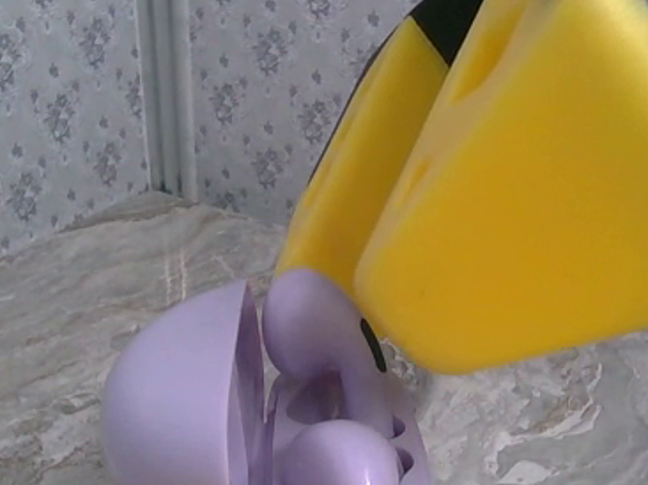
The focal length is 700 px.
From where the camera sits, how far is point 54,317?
0.553m

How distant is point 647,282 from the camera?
2.40 inches

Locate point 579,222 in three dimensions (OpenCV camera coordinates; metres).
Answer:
(0.022, -0.002, 0.060)

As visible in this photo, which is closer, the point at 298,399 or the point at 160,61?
the point at 298,399

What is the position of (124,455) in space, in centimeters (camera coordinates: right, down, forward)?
(-1.8, 1.9, 6.2)

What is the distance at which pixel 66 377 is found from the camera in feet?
1.599

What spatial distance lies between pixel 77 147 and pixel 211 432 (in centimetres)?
72.3

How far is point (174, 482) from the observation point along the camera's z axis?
60 mm

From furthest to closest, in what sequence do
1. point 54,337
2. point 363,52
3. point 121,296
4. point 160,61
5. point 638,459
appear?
point 160,61 > point 363,52 > point 121,296 > point 54,337 > point 638,459

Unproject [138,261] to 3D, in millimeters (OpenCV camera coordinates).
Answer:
(-173, 18, 650)

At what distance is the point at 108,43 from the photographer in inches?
29.23

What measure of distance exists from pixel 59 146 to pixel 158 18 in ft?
0.598

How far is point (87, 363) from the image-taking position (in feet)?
1.653

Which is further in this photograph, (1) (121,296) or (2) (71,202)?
(2) (71,202)

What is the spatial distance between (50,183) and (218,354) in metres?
0.696

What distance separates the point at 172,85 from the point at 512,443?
0.558 m

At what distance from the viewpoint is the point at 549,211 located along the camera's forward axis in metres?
0.060

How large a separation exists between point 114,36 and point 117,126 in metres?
0.094

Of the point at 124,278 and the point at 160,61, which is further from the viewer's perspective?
the point at 160,61

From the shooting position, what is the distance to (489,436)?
46.0 cm

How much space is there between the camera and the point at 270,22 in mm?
736

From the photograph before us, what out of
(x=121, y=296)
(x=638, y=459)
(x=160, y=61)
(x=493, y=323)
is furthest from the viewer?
(x=160, y=61)

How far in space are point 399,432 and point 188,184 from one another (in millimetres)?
801
